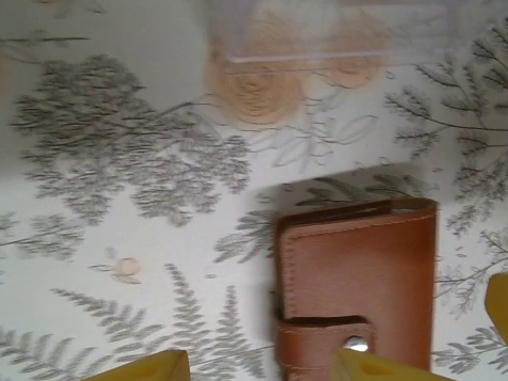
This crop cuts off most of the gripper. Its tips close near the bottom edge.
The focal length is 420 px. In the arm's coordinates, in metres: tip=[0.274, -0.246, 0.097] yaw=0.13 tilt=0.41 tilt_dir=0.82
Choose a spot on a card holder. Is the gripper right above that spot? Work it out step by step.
Card holder: pixel (355, 316)
Where the gripper would land: (194, 262)
Error right in the image ~ 0.061 m
Error up in the image ~ -0.024 m
Image right, in the arm's axes = (cos(yaw), sin(yaw)) = (cos(0.13), sin(0.13)) = (0.992, 0.130)
Image up, in the arm's axes = (-sin(yaw), cos(yaw)) = (-0.130, 0.992)
Move = error right * image right + error up * image up = 0.061 * (0.992, 0.130) + (-0.024) * (-0.130, 0.992) = (0.064, -0.016) m
New position = tip + move = (0.274, -0.246) + (0.064, -0.016) = (0.338, -0.262) m
Length of the move = sqrt(0.064**2 + (-0.016)**2) = 0.066 m
Lined up (within 0.02 m)? 0.066 >= 0.02, so no
